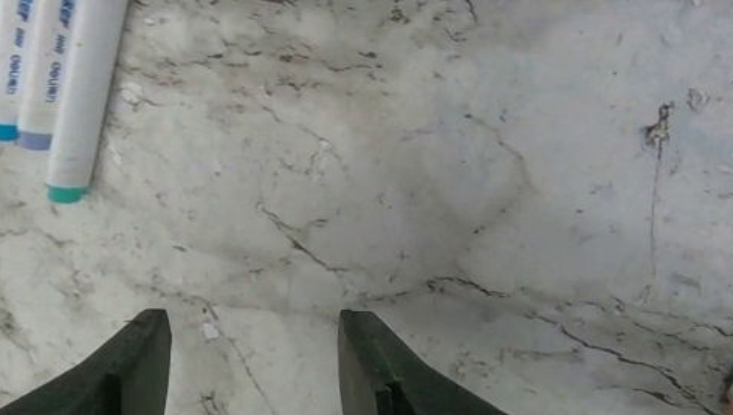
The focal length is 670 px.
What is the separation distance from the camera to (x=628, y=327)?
0.523 ft

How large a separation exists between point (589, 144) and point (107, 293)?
15.1 cm

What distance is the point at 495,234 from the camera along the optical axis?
0.535 feet

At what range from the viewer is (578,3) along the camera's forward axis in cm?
14.4

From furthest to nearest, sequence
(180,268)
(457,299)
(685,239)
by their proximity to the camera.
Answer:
1. (180,268)
2. (457,299)
3. (685,239)

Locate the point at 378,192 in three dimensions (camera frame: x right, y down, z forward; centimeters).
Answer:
(0.3, -0.4, 17.0)

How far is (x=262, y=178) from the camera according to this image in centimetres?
17.9

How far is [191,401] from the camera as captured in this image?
0.212 m

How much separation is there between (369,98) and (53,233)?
0.390 ft

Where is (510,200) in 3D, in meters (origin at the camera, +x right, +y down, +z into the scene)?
(0.033, -0.001, 0.160)

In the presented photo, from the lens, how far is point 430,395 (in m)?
0.094

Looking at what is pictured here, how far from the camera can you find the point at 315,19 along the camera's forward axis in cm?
16.2

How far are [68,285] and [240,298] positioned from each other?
2.65 inches

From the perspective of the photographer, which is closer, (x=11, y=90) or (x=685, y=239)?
(x=685, y=239)

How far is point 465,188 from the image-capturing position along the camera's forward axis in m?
0.162

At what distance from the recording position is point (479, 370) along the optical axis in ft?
0.573

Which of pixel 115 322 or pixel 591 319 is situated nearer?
pixel 591 319

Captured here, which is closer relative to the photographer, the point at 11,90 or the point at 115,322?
the point at 11,90

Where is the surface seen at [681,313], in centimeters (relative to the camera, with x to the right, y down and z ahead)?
(6.8, 2.4, 15.5)

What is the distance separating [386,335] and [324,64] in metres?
0.072

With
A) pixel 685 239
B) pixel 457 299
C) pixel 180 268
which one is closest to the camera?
pixel 685 239

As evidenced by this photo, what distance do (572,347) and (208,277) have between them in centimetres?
10.1
